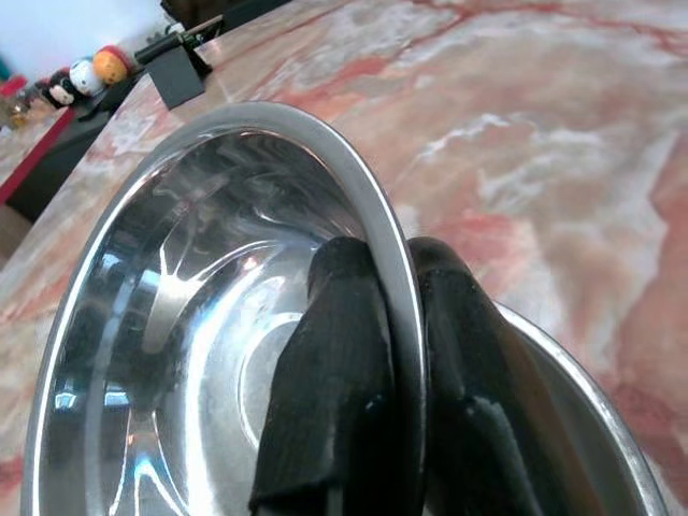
Input: Given the point at <282, 28> and the bowl at <204, 364>, return the one farther from the camera.
Output: point at <282, 28>
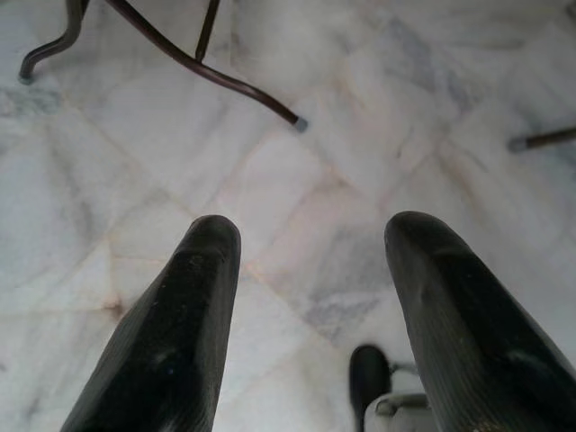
Input: Given the point at <143, 102> and the point at <69, 371>, return the one farther from the camera.
Output: point at <143, 102>
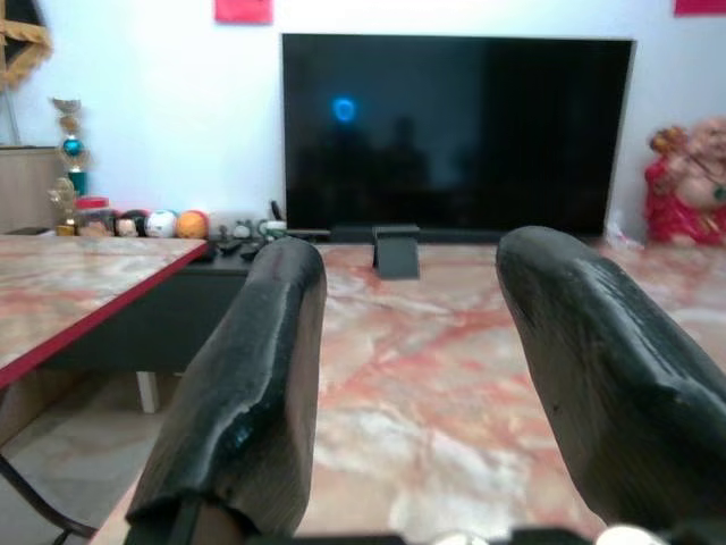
Input: Given the point at <284, 357> and the point at <344, 505>, return the one farther from the camera.
Output: point at <344, 505>
